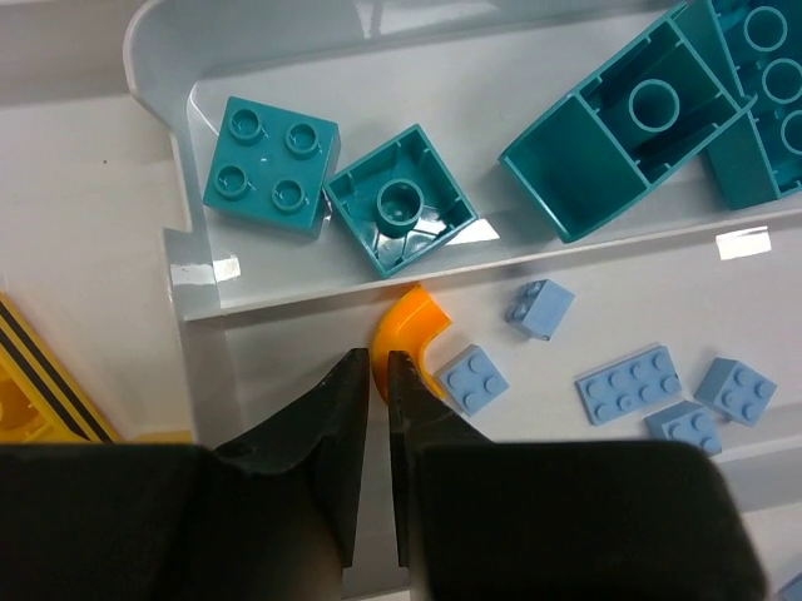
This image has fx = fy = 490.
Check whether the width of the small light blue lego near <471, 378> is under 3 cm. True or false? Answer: true
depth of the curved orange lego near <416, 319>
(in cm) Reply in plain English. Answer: The distance between the lens and the curved orange lego near <416, 319> is 15.2 cm.
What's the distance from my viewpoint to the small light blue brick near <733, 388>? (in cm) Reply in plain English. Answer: The small light blue brick near <733, 388> sits 15.4 cm from the camera.
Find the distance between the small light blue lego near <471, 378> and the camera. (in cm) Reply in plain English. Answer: Along the camera's viewing axis, the small light blue lego near <471, 378> is 15.0 cm out.
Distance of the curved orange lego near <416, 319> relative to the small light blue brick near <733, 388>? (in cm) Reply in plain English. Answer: The small light blue brick near <733, 388> and the curved orange lego near <416, 319> sit about 10.3 cm from each other.
